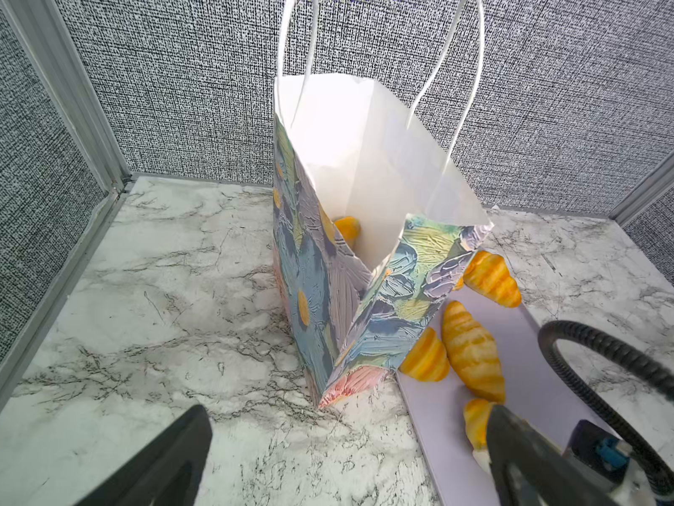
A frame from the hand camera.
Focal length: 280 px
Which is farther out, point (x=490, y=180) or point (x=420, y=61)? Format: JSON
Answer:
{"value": "point (x=490, y=180)"}
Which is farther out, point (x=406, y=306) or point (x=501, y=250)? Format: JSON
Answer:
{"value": "point (x=501, y=250)"}
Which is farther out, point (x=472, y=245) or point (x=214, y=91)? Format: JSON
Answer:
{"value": "point (x=214, y=91)"}
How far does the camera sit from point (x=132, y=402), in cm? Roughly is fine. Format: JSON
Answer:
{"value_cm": 32}
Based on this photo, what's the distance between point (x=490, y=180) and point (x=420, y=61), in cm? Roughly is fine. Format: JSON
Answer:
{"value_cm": 31}
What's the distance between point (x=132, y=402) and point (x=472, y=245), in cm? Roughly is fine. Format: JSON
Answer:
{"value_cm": 38}
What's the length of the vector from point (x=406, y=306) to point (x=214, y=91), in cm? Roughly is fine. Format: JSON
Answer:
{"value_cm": 47}
